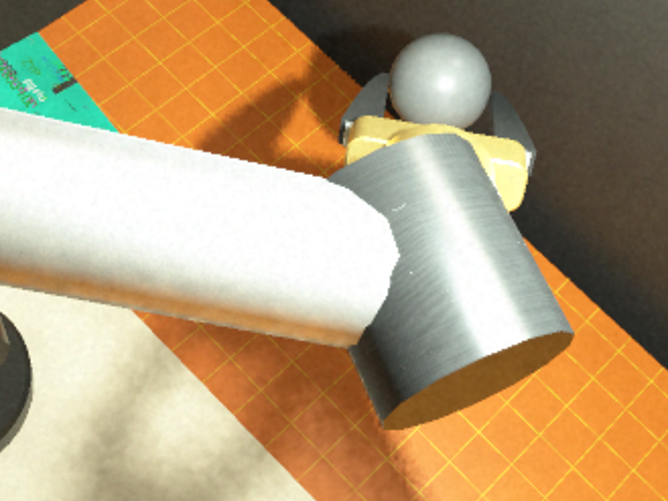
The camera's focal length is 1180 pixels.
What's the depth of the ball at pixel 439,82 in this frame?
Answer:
0.787 metres
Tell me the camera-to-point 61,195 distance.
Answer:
0.517 metres
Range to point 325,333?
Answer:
0.573 metres
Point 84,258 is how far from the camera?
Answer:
0.526 metres
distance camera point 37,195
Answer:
0.514 metres
